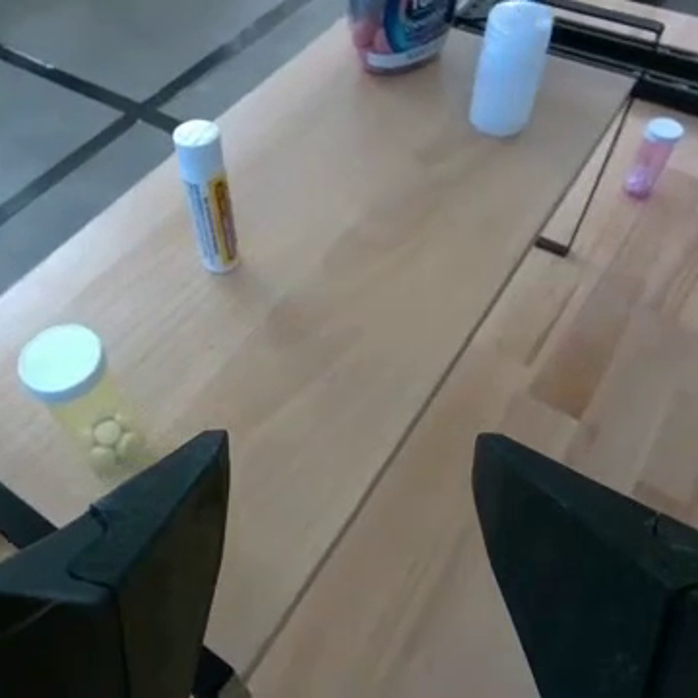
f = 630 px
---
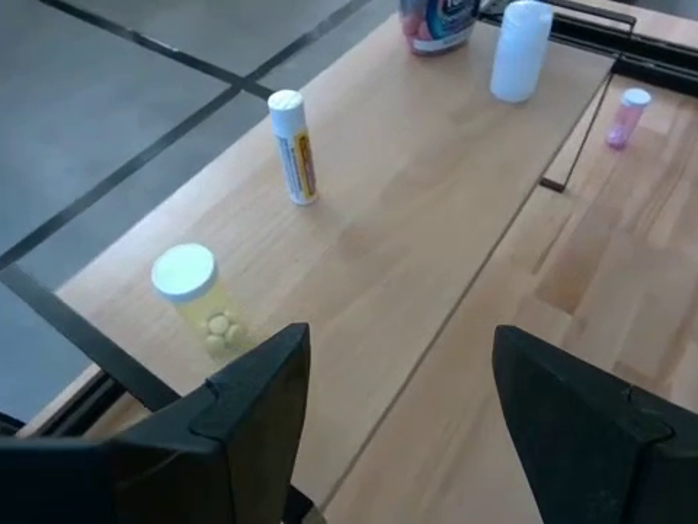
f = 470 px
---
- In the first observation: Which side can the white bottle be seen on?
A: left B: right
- B
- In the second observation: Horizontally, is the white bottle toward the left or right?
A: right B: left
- A
